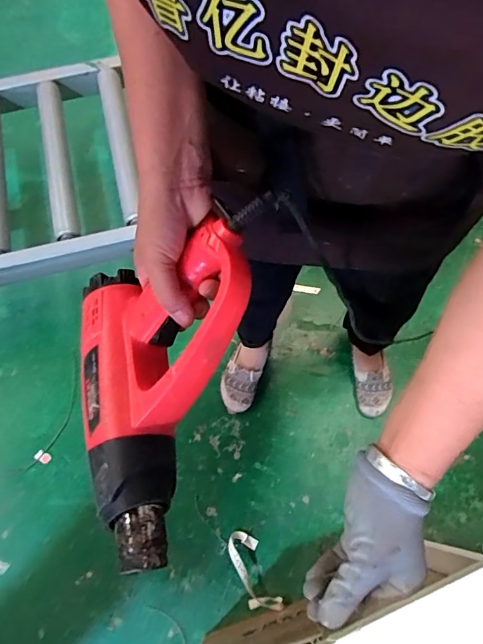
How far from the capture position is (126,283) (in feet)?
1.383

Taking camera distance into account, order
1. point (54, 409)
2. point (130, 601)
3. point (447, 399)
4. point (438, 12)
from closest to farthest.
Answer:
point (438, 12) < point (447, 399) < point (130, 601) < point (54, 409)

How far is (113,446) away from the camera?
0.363 m

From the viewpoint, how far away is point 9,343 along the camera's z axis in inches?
49.60

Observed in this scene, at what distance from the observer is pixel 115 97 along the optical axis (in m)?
1.144

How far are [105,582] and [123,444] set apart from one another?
86.9 centimetres

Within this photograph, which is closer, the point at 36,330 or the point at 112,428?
the point at 112,428

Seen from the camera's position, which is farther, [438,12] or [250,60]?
[250,60]

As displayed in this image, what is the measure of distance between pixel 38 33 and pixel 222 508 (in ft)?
5.316

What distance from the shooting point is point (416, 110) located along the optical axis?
0.217 metres

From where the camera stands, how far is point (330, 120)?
25.8 centimetres

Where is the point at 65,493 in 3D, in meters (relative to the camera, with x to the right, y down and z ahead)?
(-0.429, 0.418, 1.126)

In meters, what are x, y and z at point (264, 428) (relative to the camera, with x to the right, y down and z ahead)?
(0.056, 0.266, 1.156)

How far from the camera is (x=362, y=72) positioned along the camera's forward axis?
206mm

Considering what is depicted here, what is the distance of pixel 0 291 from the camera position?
4.101 feet

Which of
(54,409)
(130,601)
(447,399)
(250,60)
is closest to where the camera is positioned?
(250,60)

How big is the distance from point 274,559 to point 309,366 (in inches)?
18.28

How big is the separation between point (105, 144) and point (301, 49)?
1.360m

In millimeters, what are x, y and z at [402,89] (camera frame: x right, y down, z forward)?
(72, -104, 207)

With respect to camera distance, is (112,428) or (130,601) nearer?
(112,428)

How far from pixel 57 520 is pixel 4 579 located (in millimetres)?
165

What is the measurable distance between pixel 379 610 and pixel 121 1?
487 millimetres

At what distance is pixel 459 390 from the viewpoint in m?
0.317
